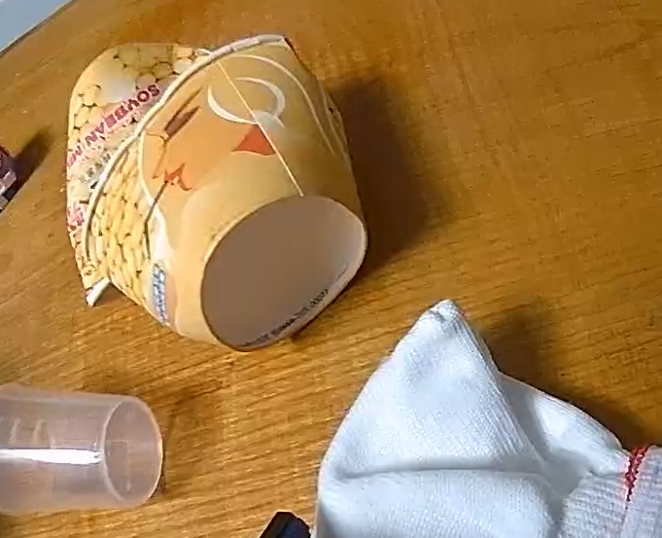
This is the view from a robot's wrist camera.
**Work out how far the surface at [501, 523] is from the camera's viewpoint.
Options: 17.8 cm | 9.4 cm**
9.4 cm

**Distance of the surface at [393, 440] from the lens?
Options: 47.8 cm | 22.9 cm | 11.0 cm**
11.0 cm

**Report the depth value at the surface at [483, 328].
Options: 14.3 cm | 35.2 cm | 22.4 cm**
14.3 cm

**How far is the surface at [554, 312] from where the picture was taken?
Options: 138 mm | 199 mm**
138 mm

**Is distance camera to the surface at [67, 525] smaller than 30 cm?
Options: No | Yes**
Yes

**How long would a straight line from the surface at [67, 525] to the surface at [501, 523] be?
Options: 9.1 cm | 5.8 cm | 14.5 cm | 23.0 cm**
14.5 cm

